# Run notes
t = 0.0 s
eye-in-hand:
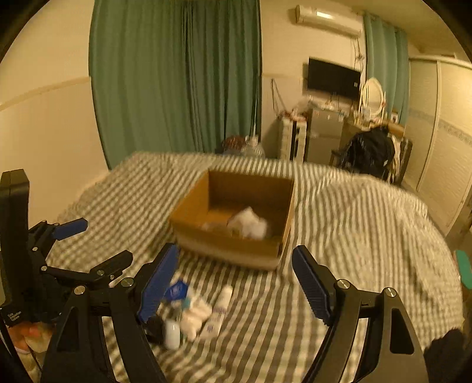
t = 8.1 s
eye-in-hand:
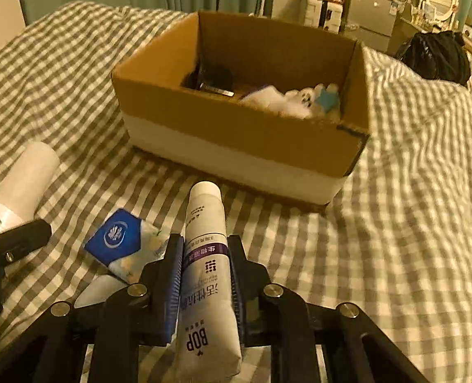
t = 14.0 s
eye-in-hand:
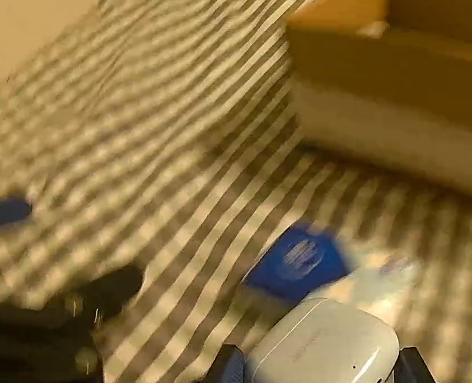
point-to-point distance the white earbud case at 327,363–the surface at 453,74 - 5.5 inches
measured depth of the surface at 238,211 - 8.8 inches
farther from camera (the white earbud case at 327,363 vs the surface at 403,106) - the surface at 403,106
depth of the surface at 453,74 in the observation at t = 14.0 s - 5.3 inches
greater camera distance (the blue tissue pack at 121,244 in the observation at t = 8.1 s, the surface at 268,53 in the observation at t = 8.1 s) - the surface at 268,53 in the observation at t = 8.1 s
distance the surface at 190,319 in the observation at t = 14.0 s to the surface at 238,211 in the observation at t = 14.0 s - 3.0 inches
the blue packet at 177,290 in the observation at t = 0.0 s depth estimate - 11.3 inches
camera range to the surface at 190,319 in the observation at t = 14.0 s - 7.0 inches
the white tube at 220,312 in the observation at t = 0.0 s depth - 9.6 inches
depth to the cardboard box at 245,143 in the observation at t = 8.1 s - 7.4 inches
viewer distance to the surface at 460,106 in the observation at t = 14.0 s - 5.6 inches
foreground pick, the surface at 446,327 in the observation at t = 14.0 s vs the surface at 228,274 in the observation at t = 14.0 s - the surface at 446,327 in the observation at t = 14.0 s
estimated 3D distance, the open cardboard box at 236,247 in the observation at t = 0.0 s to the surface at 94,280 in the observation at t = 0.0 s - 9.1 inches
